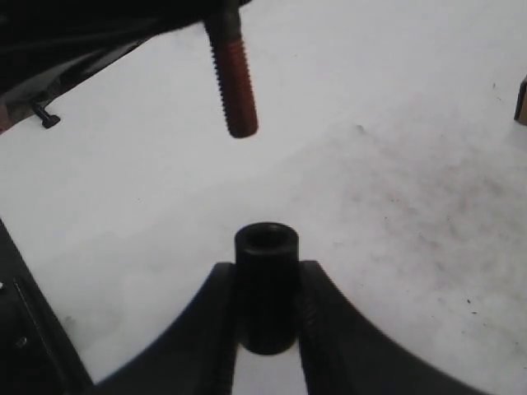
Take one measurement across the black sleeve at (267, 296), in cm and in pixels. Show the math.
Physical span ≈ 3.7 cm
Edges: (267, 222), (267, 355)
Span in the image = 355 - 222 = 133 px
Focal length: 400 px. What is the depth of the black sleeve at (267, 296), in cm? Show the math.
Distance from the camera = focal length * physical span / span in the image = 400 * 3.7 / 133 = 11.1 cm
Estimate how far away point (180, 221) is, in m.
0.37
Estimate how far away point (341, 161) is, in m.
0.37
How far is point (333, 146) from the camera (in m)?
0.39
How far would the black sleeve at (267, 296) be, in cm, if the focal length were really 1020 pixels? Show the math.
Distance from the camera = focal length * physical span / span in the image = 1020 * 3.7 / 133 = 28.4 cm
